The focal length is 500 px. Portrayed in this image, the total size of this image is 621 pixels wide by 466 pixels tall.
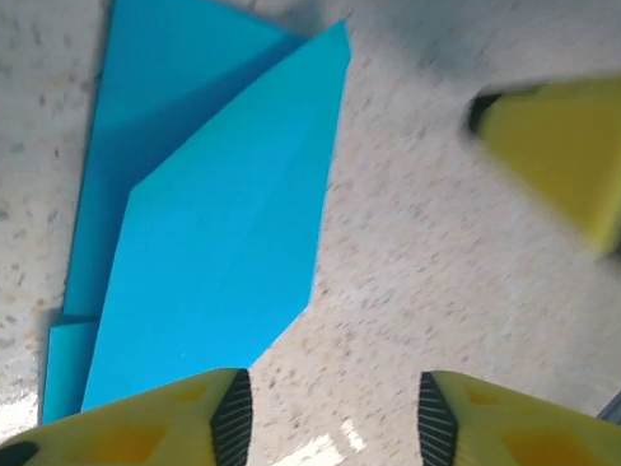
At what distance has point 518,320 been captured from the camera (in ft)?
1.101

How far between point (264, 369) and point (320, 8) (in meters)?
0.141

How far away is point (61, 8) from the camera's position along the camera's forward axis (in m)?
0.129

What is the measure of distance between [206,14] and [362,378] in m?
0.173

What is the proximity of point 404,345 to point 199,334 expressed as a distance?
0.122m

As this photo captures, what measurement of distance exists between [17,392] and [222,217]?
7.7 centimetres

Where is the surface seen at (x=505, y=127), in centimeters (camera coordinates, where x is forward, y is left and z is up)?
(11.5, -4.6, 2.5)

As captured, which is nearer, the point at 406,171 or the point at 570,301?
the point at 406,171

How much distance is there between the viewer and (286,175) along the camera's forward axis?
0.591ft

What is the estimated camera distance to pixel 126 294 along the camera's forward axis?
0.151 metres

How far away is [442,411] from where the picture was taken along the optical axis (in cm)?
7.7

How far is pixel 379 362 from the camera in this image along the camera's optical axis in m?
0.246

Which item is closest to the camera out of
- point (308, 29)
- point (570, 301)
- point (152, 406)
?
point (152, 406)

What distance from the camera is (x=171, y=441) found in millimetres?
68

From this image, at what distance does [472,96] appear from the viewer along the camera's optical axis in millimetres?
253

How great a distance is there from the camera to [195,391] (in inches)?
3.17

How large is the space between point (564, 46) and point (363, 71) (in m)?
0.183

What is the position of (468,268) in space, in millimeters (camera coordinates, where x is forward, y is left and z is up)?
(282, -91, -20)

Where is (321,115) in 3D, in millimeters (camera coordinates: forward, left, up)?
(184, -4, 44)

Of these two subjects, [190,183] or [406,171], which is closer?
[190,183]

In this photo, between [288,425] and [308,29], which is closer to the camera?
[308,29]

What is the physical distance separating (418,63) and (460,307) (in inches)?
5.52

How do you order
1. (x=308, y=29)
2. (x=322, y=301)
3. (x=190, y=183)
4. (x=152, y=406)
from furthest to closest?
(x=322, y=301), (x=308, y=29), (x=190, y=183), (x=152, y=406)
